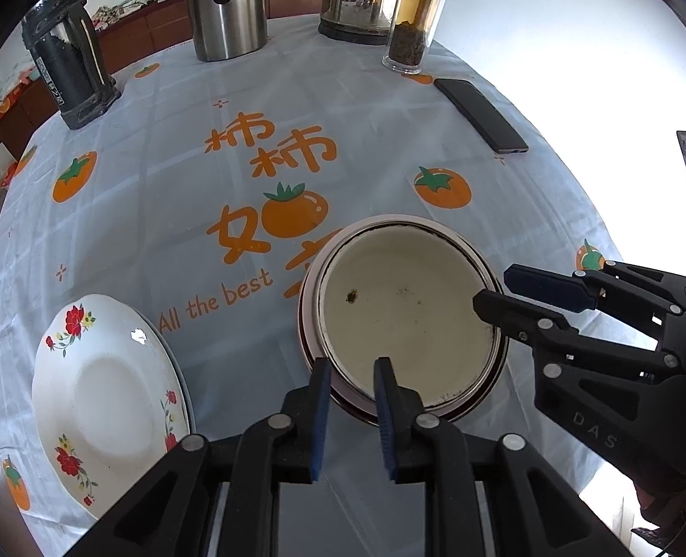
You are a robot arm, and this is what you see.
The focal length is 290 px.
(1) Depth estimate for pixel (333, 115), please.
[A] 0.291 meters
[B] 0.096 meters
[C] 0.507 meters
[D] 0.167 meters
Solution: [A] 0.291 meters
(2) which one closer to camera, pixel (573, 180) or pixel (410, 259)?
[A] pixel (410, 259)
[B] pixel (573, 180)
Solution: [A] pixel (410, 259)
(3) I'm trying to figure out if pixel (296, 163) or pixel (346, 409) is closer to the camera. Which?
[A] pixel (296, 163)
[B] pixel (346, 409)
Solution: [B] pixel (346, 409)
